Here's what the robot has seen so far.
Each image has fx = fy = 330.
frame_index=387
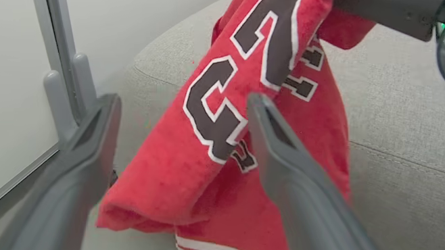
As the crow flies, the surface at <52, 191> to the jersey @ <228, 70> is 0.117 m.
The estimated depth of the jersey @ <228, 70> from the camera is 0.172 m.
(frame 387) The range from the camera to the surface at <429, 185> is 0.317 m.
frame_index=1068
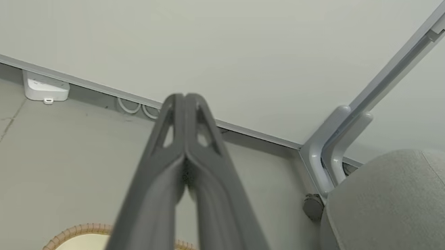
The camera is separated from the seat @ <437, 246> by 0.525 m.
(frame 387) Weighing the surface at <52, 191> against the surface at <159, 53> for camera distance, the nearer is the surface at <52, 191>.
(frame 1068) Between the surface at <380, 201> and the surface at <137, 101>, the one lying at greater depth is the surface at <137, 101>.
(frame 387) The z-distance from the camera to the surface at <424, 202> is 0.318 m.
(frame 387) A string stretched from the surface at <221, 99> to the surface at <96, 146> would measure 0.096 m.
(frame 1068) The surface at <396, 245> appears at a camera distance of 0.579 m.
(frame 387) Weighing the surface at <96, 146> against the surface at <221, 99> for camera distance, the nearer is the surface at <96, 146>.
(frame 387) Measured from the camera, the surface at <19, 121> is 0.578 m away.
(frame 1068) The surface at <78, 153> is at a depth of 0.670 m.
